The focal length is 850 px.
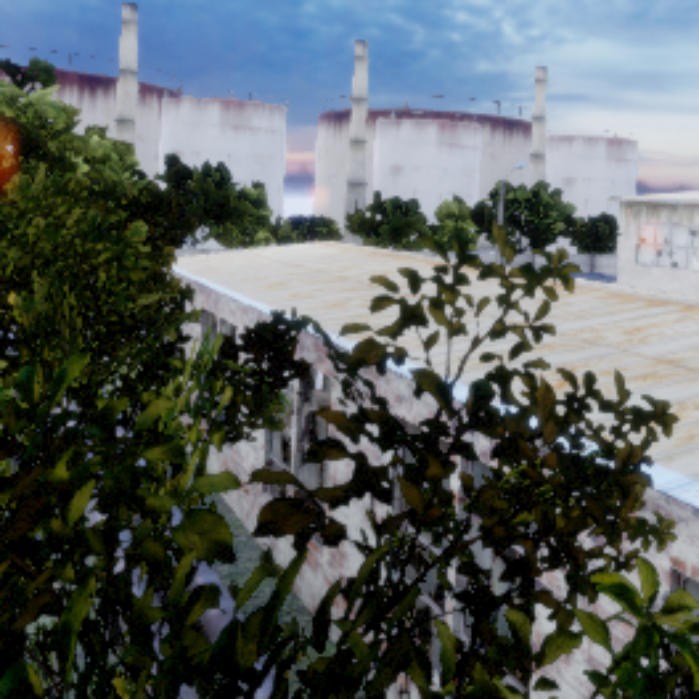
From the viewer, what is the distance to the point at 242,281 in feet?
74.5

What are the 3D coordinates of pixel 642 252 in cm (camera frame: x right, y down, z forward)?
(1486, -493, 4097)

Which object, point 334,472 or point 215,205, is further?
point 215,205

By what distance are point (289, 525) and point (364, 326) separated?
102cm

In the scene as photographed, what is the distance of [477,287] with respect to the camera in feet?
61.3

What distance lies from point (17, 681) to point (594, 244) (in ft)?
239

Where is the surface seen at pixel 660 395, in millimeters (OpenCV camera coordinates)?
(3674, 514, 9730)

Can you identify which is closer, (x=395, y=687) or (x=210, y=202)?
(x=395, y=687)

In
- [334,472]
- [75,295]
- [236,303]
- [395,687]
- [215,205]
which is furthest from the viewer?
[215,205]

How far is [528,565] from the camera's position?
347 cm

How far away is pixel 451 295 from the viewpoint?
402cm

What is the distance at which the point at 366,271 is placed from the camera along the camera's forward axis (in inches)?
901

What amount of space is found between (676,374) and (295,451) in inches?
330

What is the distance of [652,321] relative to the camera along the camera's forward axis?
1365 cm

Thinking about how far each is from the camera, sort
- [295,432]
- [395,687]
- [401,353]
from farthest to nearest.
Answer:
[295,432]
[395,687]
[401,353]

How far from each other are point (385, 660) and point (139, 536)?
5.52 ft

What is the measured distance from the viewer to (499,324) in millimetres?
4021

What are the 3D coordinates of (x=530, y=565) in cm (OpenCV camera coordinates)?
(74, 83, 347)

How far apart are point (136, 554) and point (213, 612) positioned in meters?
9.95

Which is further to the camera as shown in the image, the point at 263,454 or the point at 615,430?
the point at 263,454

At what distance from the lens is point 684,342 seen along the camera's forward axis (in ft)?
39.6

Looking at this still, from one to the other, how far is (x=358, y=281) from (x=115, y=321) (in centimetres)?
1079

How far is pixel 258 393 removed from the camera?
13309mm
